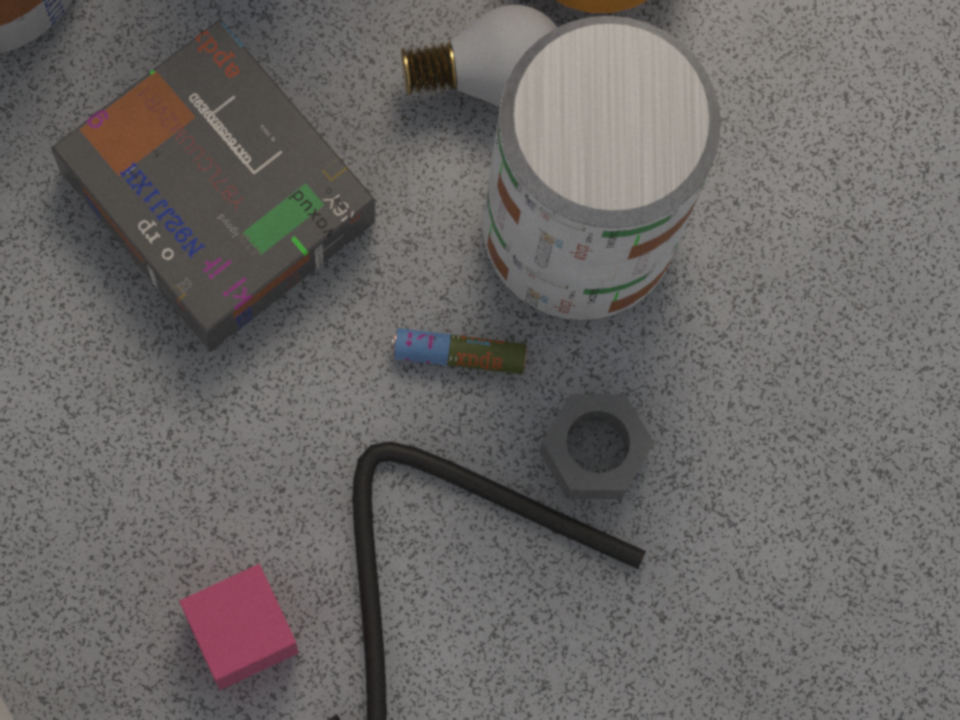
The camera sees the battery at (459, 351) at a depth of 88.0 centimeters.
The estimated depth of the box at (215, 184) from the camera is 87.0 centimeters.
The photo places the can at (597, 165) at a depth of 78.0 centimeters.
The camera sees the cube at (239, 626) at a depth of 83.8 centimeters.
